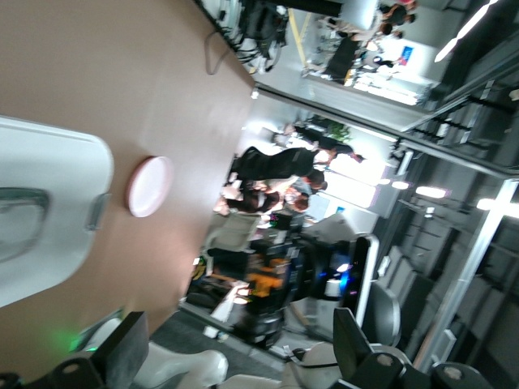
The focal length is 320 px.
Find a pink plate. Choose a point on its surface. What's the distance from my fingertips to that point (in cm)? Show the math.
Where the fingertips would meet: pixel (242, 316), depth ≈ 16.4 cm
Pink plate: pixel (152, 177), depth ≈ 89.4 cm
Ahead = object depth - fingertip depth = 89.4 - 16.4 = 73.0 cm
Right of the fingertips ≈ -30.3 cm
Down from the fingertips ≈ -12.0 cm
Straight-line distance = √(ahead² + right² + down²) = √(73.0² + (-30.3)² + (-12.0)²) = 79.9 cm
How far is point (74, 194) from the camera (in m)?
0.443
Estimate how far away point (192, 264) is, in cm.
159.6
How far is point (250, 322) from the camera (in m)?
0.297
